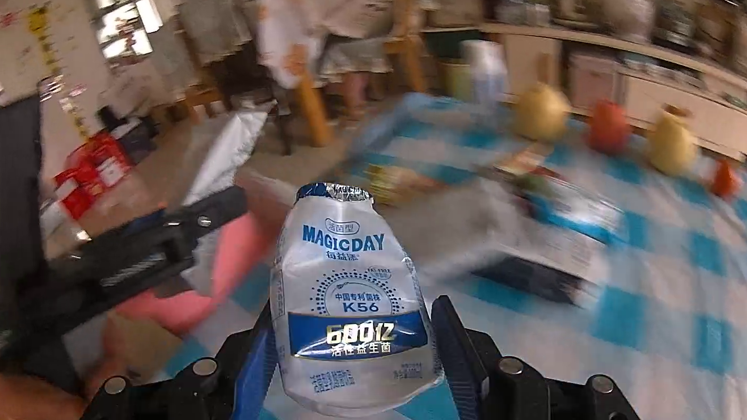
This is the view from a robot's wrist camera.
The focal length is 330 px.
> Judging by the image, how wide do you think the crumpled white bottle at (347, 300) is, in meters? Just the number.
0.052
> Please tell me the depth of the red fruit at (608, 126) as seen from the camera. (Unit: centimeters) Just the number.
31.9
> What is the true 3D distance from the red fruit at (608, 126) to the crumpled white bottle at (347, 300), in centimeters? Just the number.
41.6
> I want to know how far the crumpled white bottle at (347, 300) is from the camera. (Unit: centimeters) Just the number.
10.4
